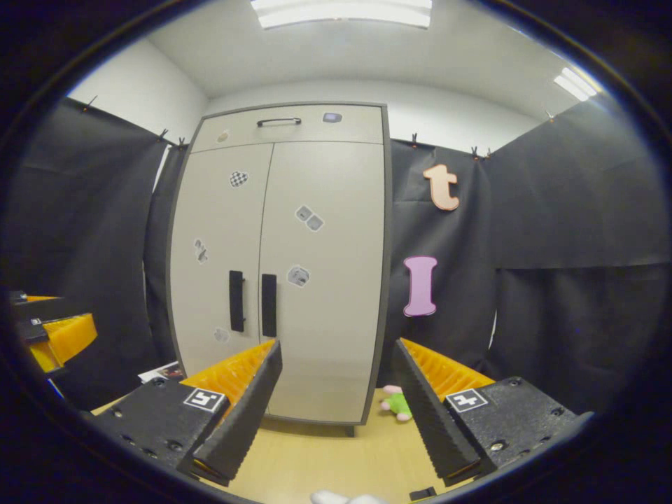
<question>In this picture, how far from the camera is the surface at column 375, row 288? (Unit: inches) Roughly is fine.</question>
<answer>17 in</answer>
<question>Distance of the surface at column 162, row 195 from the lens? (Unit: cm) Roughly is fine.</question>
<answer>92 cm</answer>
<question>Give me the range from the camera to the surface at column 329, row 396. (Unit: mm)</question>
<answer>440 mm</answer>
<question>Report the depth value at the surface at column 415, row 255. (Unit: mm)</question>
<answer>1009 mm</answer>
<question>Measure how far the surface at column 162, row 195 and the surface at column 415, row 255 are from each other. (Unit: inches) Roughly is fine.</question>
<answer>54 in</answer>
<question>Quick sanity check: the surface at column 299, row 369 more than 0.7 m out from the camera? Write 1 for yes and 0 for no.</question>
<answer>0</answer>
